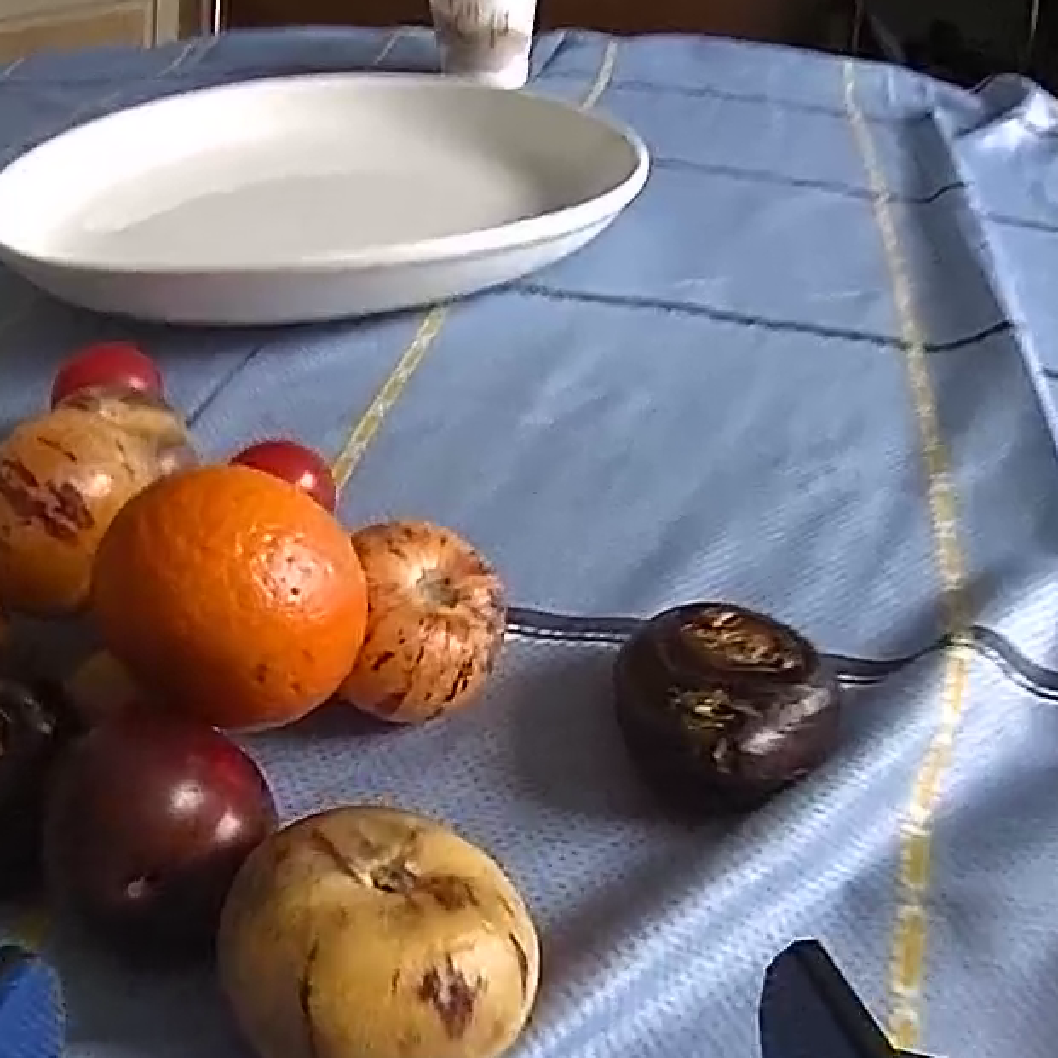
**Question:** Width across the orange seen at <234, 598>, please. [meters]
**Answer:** 0.045 m

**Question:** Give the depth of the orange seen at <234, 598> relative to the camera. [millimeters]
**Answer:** 158 mm

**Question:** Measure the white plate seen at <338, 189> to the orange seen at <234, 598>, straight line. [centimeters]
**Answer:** 32.6 cm

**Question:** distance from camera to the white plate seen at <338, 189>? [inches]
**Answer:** 16.4 in

